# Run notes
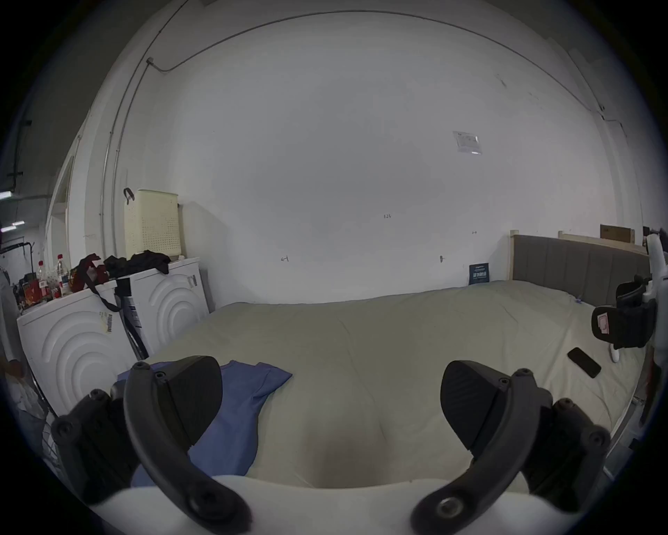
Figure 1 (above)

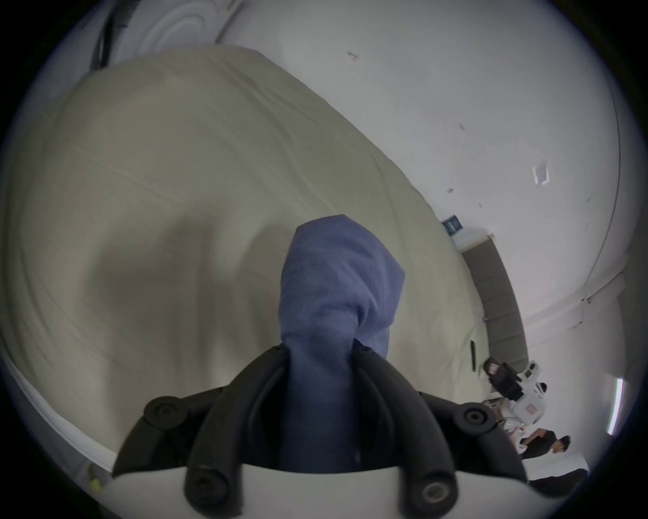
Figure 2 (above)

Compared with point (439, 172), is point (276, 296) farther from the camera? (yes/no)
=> no
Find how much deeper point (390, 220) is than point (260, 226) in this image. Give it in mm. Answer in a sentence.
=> Behind point (260, 226), at a greater camera distance, sits point (390, 220), by 250 mm.
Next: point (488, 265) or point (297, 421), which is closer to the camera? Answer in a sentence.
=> Of point (488, 265) and point (297, 421), the lower depth value goes to point (297, 421).
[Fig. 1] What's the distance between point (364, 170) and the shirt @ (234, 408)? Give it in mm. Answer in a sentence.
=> Going straight from point (364, 170) to the shirt @ (234, 408) covers 1232 mm.
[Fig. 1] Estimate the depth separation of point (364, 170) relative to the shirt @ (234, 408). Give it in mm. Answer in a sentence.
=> Seen from the camera, point (364, 170) lies further off than the shirt @ (234, 408) by about 710 mm.
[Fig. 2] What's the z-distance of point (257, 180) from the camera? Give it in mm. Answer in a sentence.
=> The distance from the camera to point (257, 180) is 221 mm.
